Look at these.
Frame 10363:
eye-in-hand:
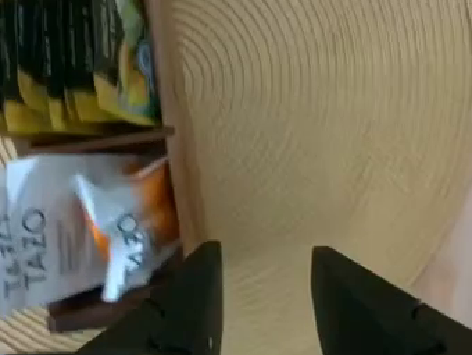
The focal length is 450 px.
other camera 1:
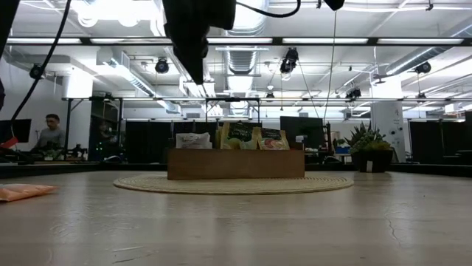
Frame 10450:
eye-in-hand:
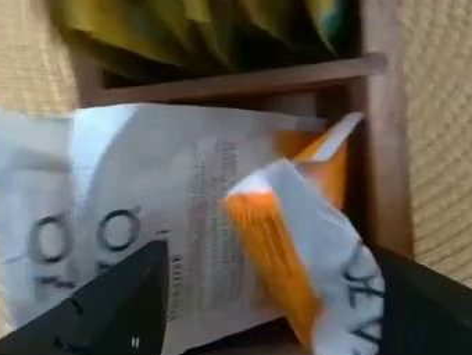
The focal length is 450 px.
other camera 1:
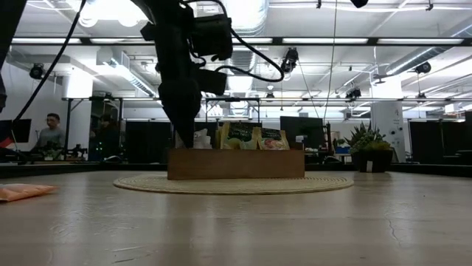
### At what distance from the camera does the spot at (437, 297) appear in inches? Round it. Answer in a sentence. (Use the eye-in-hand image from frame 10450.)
Measured from the camera, the spot at (437, 297) is 3 inches away.

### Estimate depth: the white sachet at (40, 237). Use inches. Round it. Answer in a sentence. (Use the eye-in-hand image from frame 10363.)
Along the camera's viewing axis, the white sachet at (40, 237) is 8 inches out.

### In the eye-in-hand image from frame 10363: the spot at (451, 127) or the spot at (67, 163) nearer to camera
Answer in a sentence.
Measured from the camera, the closer of the spot at (451, 127) and the spot at (67, 163) is the spot at (67, 163).

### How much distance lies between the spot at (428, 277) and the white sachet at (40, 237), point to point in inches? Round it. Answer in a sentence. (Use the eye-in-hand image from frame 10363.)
Taking depth into account, the spot at (428, 277) and the white sachet at (40, 237) are 8 inches apart.

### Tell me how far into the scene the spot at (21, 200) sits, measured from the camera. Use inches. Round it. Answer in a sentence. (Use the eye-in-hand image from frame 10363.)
Along the camera's viewing axis, the spot at (21, 200) is 8 inches out.

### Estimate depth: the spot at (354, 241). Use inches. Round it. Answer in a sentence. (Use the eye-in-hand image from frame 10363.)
The estimated depth of the spot at (354, 241) from the camera is 10 inches.

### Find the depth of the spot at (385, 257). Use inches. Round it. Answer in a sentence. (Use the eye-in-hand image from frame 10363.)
The camera sees the spot at (385, 257) at a depth of 10 inches.

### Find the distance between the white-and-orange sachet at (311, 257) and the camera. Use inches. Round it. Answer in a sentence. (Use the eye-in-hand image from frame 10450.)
The image puts the white-and-orange sachet at (311, 257) at a depth of 4 inches.

